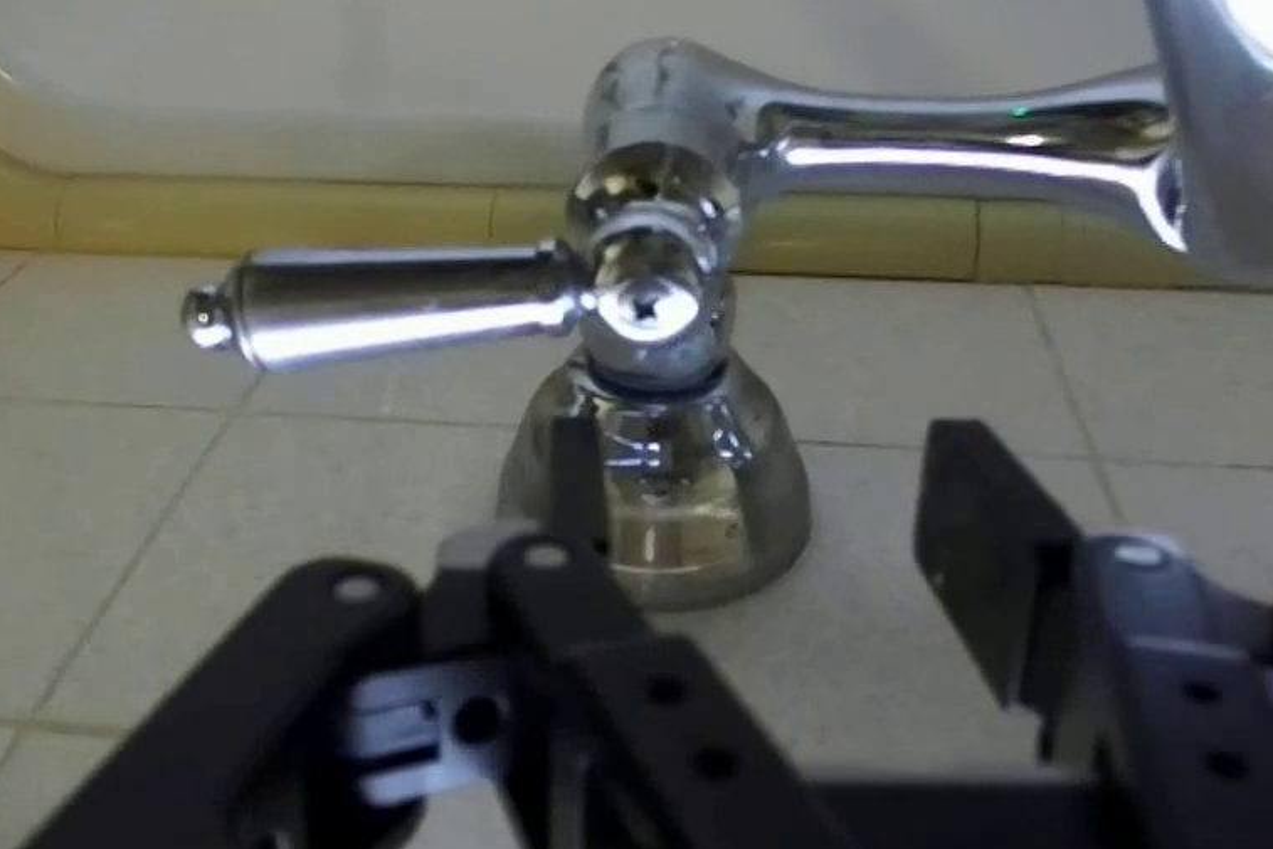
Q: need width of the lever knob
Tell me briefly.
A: Maybe 0.6 inches.
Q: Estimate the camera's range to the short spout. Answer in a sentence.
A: It's about 6.3 inches away.
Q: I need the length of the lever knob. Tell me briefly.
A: Probably 2.5 inches.
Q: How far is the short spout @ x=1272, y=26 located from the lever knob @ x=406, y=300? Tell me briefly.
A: 4.8 inches
